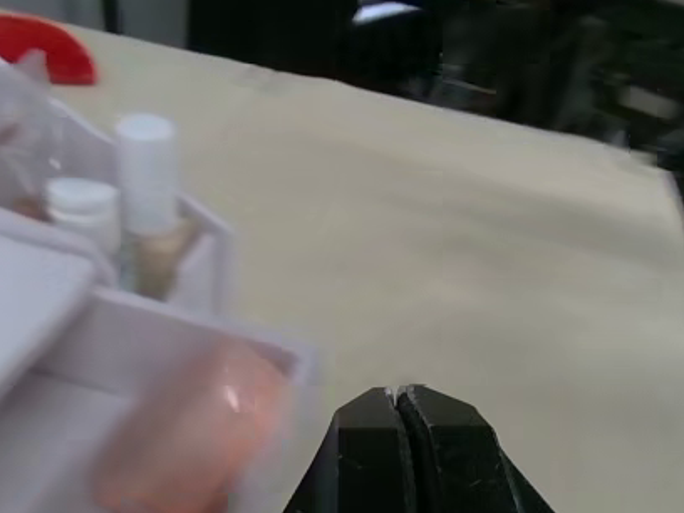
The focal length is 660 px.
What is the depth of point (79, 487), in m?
0.179
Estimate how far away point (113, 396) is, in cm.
20.1
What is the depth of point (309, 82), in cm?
69.4
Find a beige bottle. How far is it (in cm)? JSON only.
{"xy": [161, 233], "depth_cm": 27.6}
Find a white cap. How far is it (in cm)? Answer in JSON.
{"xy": [146, 139], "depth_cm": 25.6}
